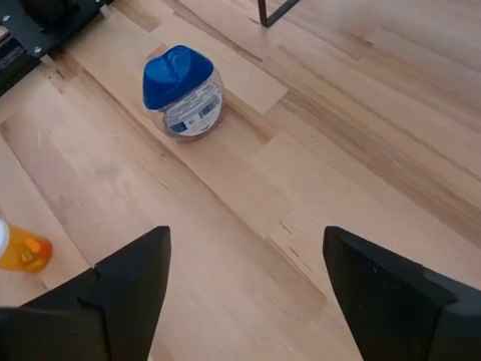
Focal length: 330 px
<question>In the left-right direction, how far is the blue-topped bottle at (183, 90) from the fingers? A rough figure will do.</question>
<answer>Left by 4 cm.</answer>
<question>In the direction the fingers point, how far is the blue-topped bottle at (183, 90) ahead of the jaws? A rough figure will do.</question>
<answer>19 cm.</answer>
